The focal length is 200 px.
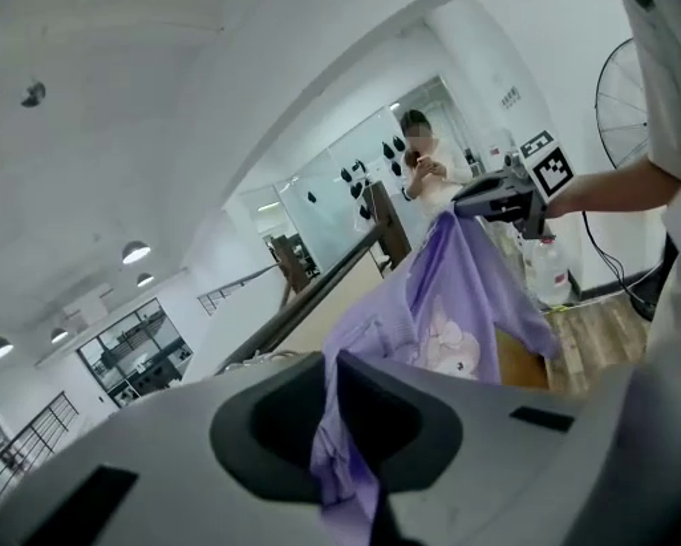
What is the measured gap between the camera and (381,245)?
1.384m

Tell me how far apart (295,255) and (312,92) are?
176.9cm

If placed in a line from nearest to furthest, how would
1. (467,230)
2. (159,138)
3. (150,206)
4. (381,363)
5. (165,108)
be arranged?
(381,363), (467,230), (165,108), (159,138), (150,206)

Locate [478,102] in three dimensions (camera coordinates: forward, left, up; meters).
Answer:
(1.834, -1.888, 2.180)

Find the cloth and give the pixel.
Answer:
[453, 304]

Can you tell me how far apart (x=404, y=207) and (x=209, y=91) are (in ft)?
10.674

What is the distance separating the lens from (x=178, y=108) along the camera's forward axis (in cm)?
165.4

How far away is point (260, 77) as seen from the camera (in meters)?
1.171

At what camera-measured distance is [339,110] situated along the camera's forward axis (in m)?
2.746

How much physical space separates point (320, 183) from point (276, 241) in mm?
2042

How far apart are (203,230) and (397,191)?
3.671 m

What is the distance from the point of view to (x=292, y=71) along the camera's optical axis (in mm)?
1059

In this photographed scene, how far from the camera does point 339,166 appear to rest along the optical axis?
3.393m

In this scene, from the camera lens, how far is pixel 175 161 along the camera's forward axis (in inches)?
88.70

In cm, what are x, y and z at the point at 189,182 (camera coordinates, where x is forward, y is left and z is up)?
(242.3, 234.1, 137.3)

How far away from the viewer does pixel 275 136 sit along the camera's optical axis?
1616mm

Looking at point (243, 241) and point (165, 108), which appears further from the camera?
point (243, 241)

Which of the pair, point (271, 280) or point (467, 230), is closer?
point (467, 230)
